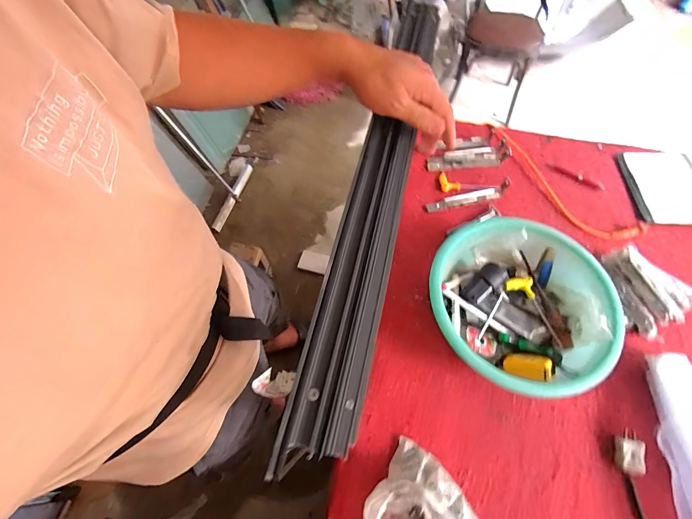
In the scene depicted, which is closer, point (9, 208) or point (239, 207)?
point (9, 208)

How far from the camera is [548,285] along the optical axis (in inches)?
26.92

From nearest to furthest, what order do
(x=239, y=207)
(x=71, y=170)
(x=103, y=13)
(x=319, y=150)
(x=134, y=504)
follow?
(x=71, y=170) → (x=103, y=13) → (x=134, y=504) → (x=239, y=207) → (x=319, y=150)

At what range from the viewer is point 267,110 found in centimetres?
218.7

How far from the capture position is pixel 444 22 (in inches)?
80.70

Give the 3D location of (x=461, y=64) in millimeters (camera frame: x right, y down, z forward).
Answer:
(778, -1312, 2203)

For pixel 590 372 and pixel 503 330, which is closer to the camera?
pixel 590 372

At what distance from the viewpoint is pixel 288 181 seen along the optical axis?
6.394ft

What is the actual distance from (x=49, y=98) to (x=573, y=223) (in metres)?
0.914

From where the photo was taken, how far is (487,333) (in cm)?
63.6

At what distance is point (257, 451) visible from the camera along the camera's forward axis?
1.446 metres

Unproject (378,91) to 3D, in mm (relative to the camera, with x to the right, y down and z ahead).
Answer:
(39, -199, 387)

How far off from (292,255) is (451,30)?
5.681 feet

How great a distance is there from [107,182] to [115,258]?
5.8 centimetres

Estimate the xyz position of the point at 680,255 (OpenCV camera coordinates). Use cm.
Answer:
(75.4, -1.0, 73.9)

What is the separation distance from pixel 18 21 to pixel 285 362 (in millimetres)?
1376

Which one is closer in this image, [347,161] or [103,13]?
[103,13]

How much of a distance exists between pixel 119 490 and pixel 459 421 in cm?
141.2

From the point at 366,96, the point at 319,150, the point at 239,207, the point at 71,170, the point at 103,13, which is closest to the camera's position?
the point at 71,170

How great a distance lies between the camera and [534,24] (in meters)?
1.721

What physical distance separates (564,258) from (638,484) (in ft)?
1.261

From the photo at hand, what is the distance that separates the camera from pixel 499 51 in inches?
66.36

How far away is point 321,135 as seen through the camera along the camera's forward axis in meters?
2.114
